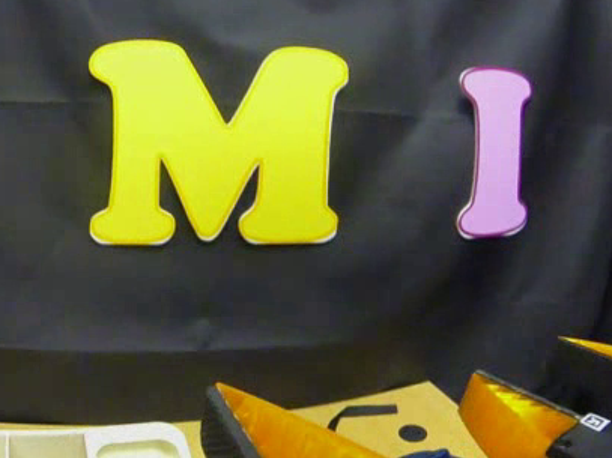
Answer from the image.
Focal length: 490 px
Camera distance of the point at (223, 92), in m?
It's 0.549 m away.
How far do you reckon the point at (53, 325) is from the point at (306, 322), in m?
They're about 0.357 m apart.
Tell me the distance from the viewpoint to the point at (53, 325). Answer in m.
The camera is 0.542 m from the point at (53, 325).
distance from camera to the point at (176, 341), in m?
Somewhere near 0.620 m.
